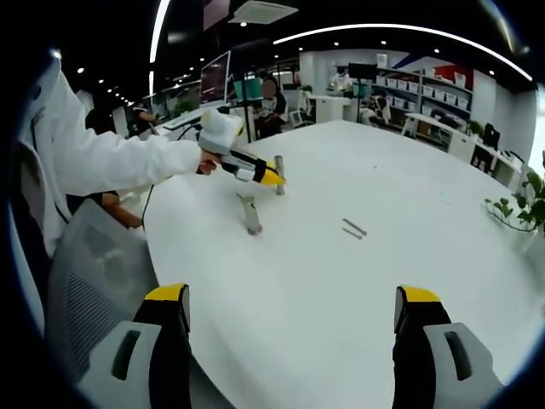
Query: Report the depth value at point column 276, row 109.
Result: 225.5 cm.
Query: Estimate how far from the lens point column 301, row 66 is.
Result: 459.1 cm.
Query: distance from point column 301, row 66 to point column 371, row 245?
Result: 645.3 cm.
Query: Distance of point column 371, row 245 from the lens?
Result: 26.0 cm.
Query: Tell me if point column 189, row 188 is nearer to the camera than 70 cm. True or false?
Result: True.
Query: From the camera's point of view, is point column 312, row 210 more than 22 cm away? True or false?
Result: True.
